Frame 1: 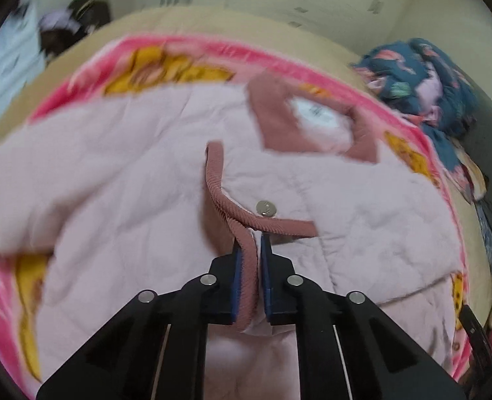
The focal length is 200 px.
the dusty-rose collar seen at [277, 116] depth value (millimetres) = 234
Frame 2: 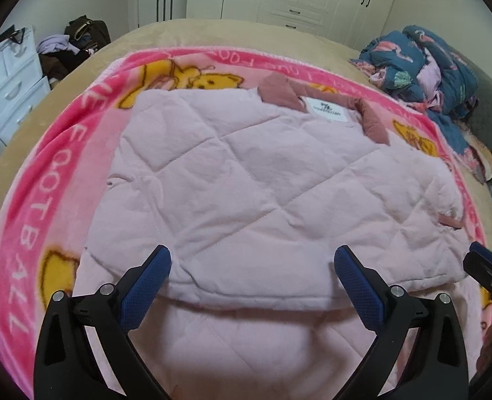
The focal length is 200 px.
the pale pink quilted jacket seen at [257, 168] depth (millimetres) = 140
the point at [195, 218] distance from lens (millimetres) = 120
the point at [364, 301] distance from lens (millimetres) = 69
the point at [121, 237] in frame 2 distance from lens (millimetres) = 112
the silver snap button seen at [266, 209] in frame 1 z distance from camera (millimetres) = 134
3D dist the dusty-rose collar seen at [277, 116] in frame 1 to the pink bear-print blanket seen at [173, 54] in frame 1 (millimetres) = 267
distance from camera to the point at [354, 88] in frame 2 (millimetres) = 440
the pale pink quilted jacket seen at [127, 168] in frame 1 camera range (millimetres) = 153
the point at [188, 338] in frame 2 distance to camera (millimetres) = 109
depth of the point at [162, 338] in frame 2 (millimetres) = 105
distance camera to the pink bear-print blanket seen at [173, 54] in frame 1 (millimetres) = 301
